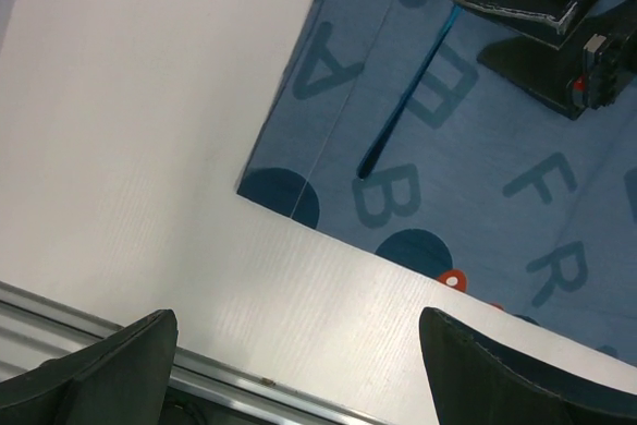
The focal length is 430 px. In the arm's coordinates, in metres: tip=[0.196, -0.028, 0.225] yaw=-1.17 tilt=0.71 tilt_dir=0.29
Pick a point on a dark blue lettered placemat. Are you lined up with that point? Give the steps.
Dark blue lettered placemat: at (502, 198)
Where the gripper would land if lowered vertically: (275, 242)
Error right in the image: about 0.193 m
Error up in the image: about 0.035 m
Image right, in the arm's axes = (cos(yaw), sin(yaw)) = (cos(-1.17), sin(-1.17)) = (0.390, -0.921)
Image up, in the arm's axes = (-sin(yaw), cos(yaw)) = (0.921, 0.390)
Move = error right * image right + error up * image up = 0.193 * (0.390, -0.921) + 0.035 * (0.921, 0.390) = (0.108, -0.164) m
Goal = tip + move = (0.196, -0.028) + (0.108, -0.164) = (0.304, -0.192) m
Distance to move = sqrt(0.108^2 + (-0.164)^2) = 0.196 m
Lined up (within 0.02 m)? 0.196 >= 0.02, so no
